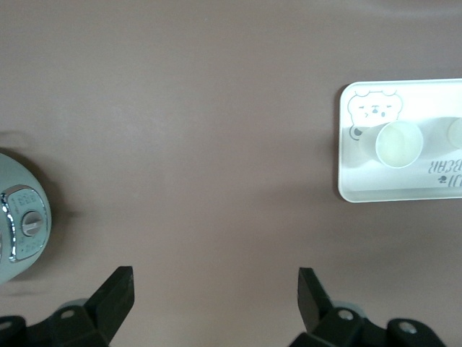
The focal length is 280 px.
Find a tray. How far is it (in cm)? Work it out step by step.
Pixel: (429, 104)
Edge pixels: (400, 81), (400, 199)
Span in the image = 199 − 81 = 118 px
Real span ≈ 22.1 cm
Depth = focal length × real span ÷ span in the image = 280 × 22.1 ÷ 118 = 52.4 cm
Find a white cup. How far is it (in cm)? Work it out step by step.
Pixel: (393, 144)
Edge pixels: (386, 124), (398, 168)
Span in the image = √((398 − 386)² + (168 − 124)²) = 46 px
Real span ≈ 7.3 cm
Depth = focal length × real span ÷ span in the image = 280 × 7.3 ÷ 46 = 44.4 cm
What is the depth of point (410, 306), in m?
0.58
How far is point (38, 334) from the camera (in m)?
0.10
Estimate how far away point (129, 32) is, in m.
0.49
